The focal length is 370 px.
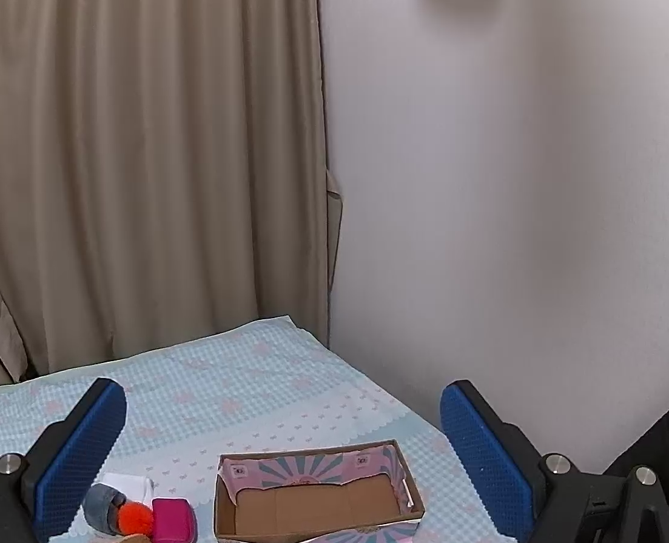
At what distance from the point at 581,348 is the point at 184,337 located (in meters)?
1.060

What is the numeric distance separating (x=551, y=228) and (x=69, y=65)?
109.6 centimetres

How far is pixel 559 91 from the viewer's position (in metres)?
0.499

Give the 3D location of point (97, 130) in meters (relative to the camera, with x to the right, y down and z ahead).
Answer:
(-0.558, -0.349, 0.722)

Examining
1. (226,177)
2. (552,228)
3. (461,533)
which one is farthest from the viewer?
(226,177)

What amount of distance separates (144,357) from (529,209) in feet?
3.230

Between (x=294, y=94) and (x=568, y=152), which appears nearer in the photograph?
(x=568, y=152)

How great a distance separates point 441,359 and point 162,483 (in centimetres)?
69.4

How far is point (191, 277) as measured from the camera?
1015 millimetres

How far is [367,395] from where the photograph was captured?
865 mm

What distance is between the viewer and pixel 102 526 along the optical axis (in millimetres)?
423

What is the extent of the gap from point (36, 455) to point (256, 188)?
110.1cm

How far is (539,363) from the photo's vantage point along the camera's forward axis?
65.7 centimetres

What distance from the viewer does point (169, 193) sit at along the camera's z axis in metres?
0.898

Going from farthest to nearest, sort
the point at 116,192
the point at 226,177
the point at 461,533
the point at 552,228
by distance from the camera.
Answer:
the point at 226,177 > the point at 116,192 > the point at 552,228 > the point at 461,533

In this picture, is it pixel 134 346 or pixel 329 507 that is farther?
pixel 134 346

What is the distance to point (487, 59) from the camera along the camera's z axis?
1.943 ft

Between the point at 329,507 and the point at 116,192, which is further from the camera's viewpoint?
the point at 116,192

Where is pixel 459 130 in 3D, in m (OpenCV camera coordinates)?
(0.267, -0.290, 0.710)

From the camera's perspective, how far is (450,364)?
867 mm

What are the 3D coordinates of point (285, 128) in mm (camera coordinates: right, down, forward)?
(-129, -406, 1001)

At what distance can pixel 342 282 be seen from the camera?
119.0 centimetres

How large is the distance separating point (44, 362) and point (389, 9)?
135.5cm
